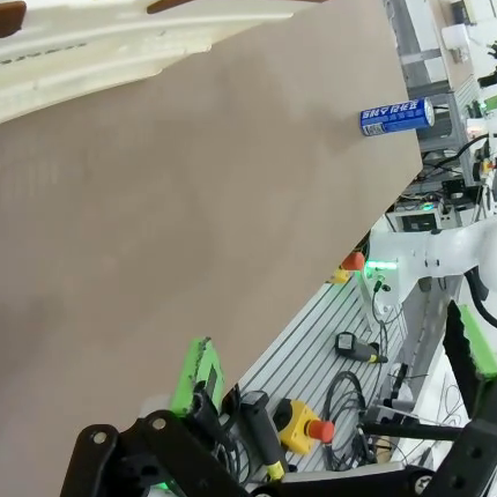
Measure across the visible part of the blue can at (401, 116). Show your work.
Real size ≈ 13.3 cm
Endpoints: (361, 122), (433, 112)
Size in the image = √((433 − 361)² + (122 − 112)²) = 73 px
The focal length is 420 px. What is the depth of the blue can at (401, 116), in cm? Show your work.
Distance = focal length × real size ÷ size in the image = 420 × 13.3 ÷ 73 = 76.5 cm
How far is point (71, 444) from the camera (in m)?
0.27
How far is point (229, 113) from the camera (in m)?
0.47
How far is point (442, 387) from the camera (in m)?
1.21
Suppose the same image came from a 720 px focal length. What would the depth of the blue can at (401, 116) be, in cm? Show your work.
Distance = focal length × real size ÷ size in the image = 720 × 13.3 ÷ 73 = 131.2 cm
